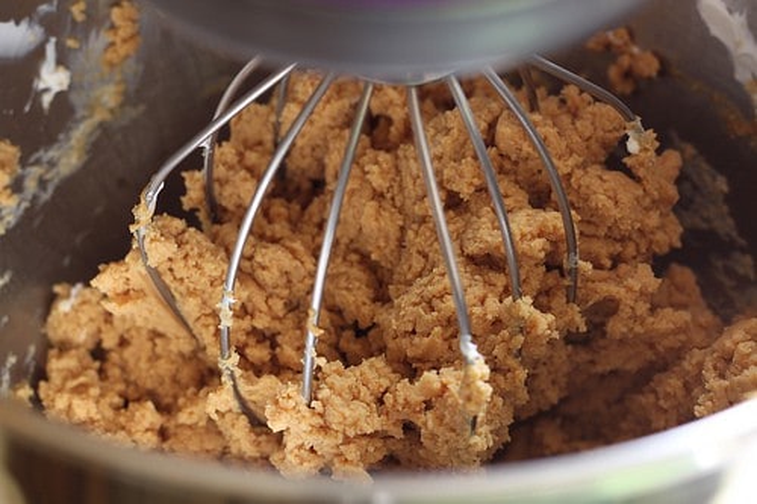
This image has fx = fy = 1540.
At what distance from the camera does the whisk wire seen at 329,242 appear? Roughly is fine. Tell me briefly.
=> Looks like 40 centimetres.
